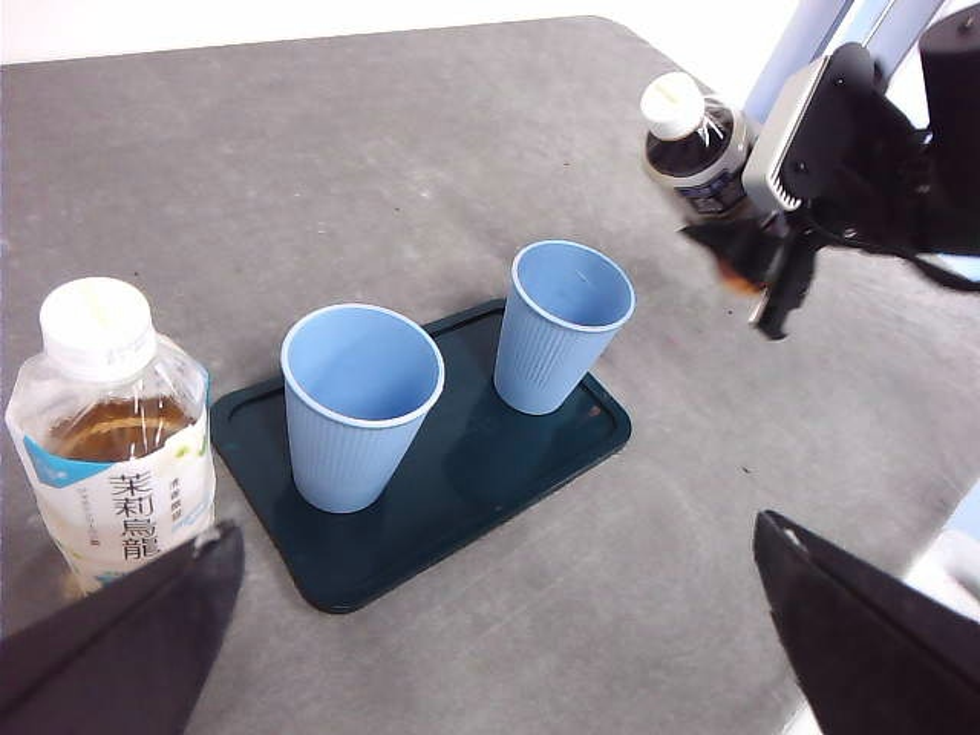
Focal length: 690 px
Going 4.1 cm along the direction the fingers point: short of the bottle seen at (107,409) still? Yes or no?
yes

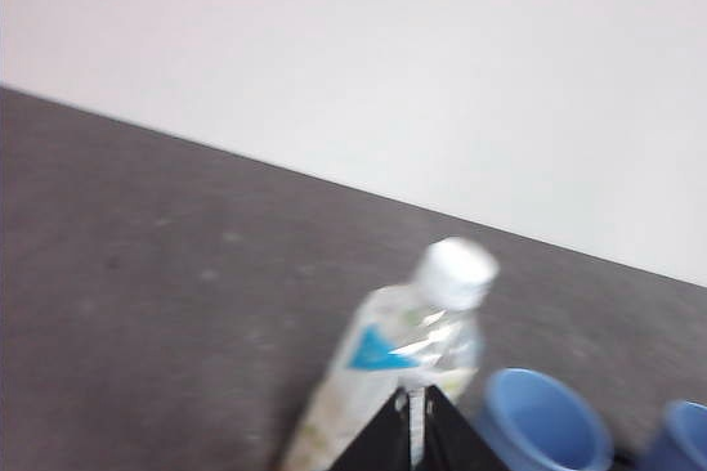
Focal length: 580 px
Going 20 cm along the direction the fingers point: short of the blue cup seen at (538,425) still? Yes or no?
yes

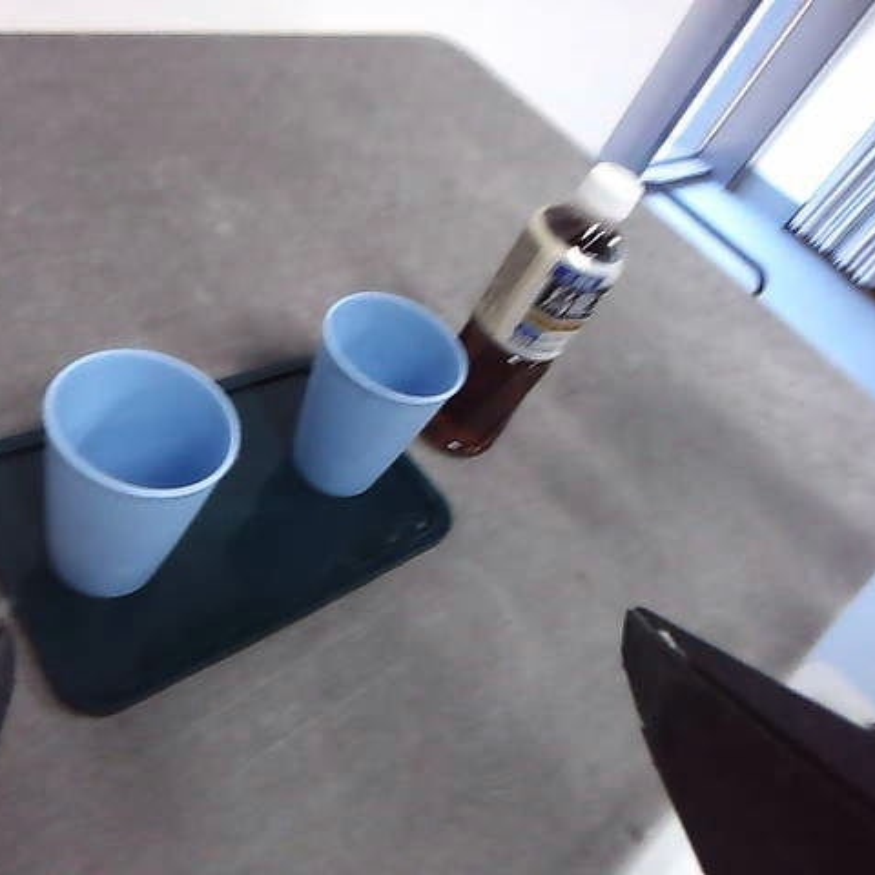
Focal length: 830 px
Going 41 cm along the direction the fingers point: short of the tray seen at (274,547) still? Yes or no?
no

